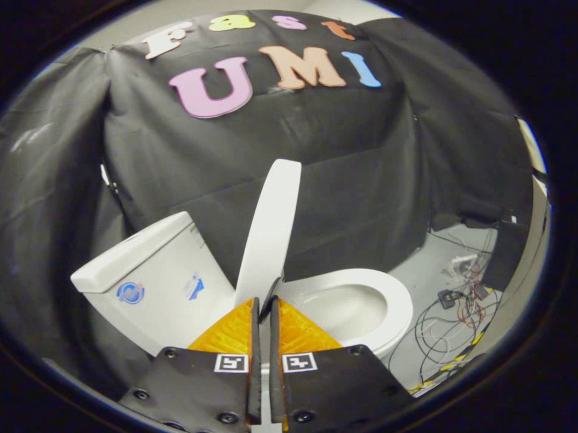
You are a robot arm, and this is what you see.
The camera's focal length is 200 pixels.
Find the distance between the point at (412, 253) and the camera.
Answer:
105.7 cm.
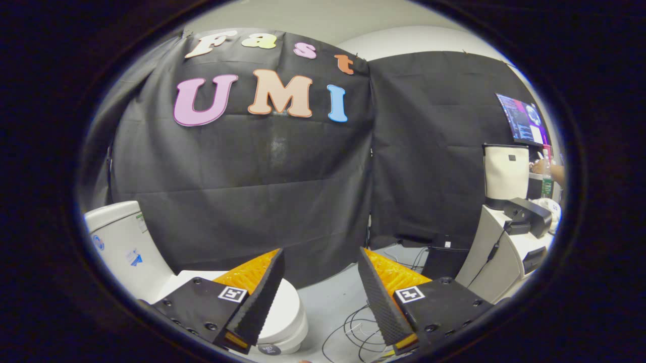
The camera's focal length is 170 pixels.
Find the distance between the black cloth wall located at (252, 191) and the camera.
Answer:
68.9 cm.
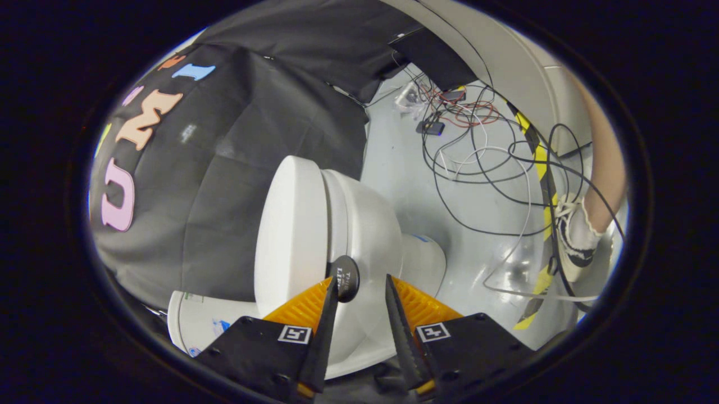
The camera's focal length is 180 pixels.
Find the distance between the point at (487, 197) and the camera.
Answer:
37.2 cm.
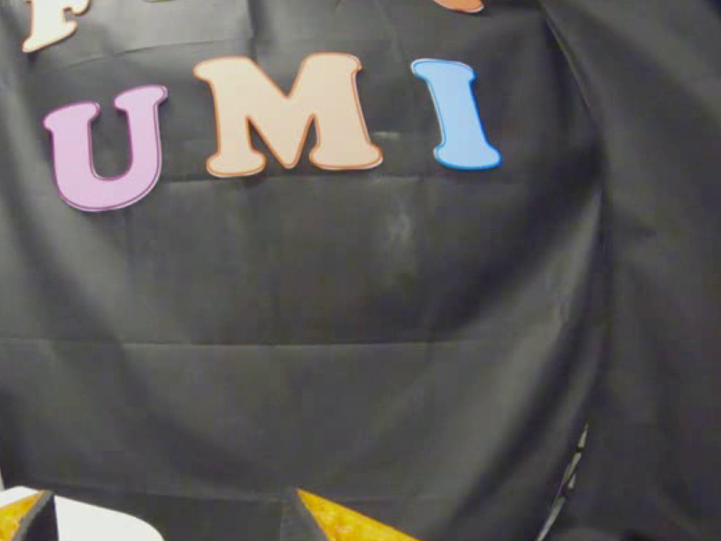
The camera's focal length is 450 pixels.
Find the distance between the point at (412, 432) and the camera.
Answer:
85.9 cm.
